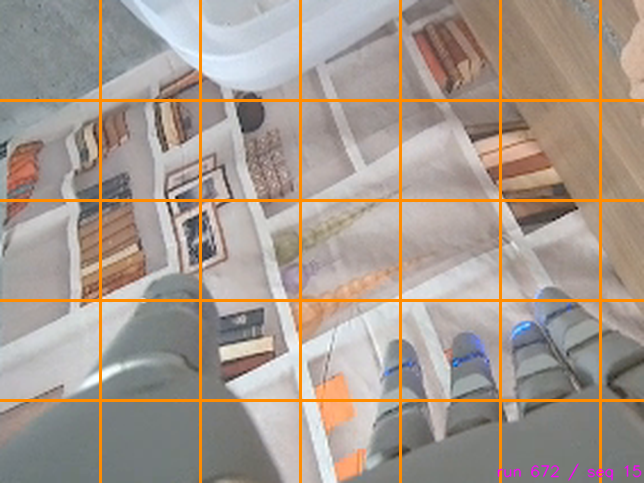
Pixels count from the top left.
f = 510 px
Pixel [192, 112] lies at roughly 98.5 centimetres from the camera.
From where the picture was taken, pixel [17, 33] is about 106.1 centimetres away.
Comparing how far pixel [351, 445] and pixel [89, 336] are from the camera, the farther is pixel [89, 336].
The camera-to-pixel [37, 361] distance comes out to 83.5 centimetres.
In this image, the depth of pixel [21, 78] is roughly 111.7 centimetres.
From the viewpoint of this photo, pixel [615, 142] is 42.1 centimetres away.
